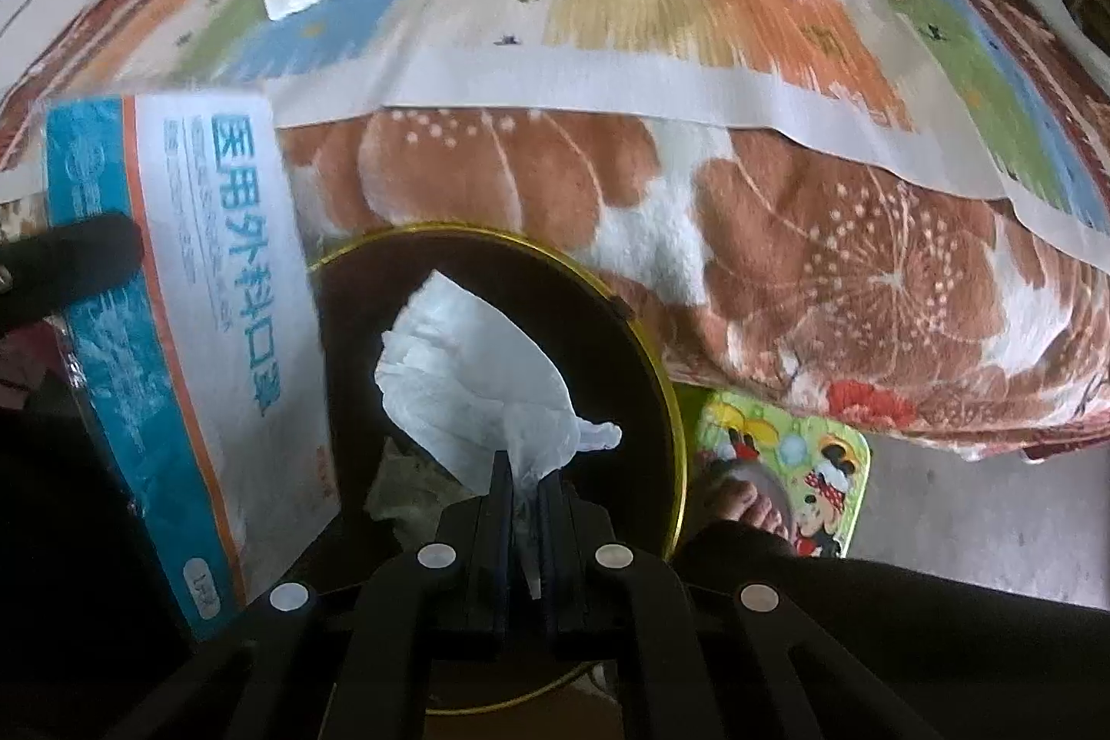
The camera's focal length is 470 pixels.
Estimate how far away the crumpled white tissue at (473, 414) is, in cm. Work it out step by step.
Real size ≈ 4.3 cm
Edges: (433, 460), (536, 344)
Apparent size = sqrt((536 - 433)^2 + (460 - 344)^2) = 155 px
Depth = focal length * real size / apparent size = 470 * 4.3 / 155 = 13.0 cm
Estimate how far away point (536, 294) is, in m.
0.247
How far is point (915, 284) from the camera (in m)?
0.182
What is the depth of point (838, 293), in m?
0.203
